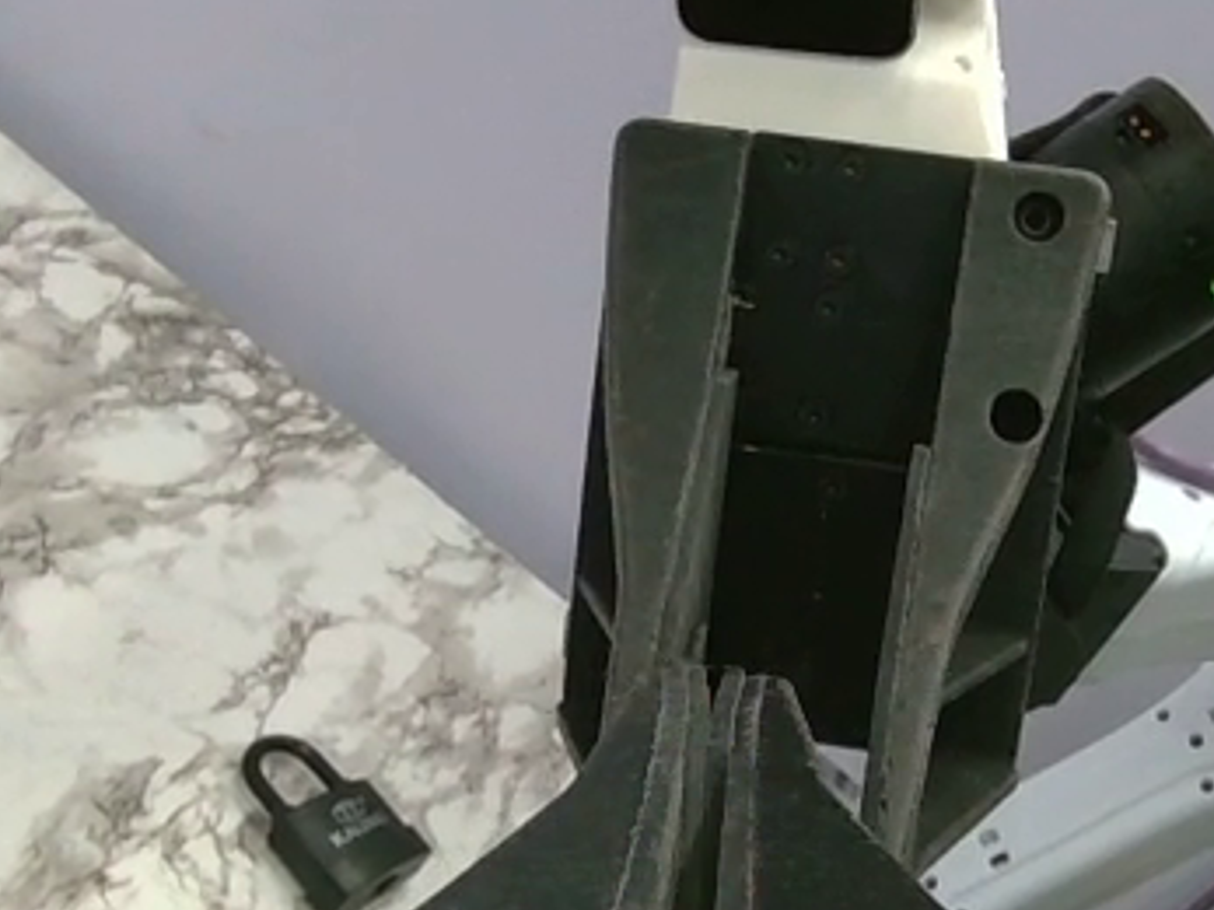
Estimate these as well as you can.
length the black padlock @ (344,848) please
About 90 millimetres.
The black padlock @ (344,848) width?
About 47 millimetres.
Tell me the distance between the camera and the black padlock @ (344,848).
Looks like 587 millimetres.
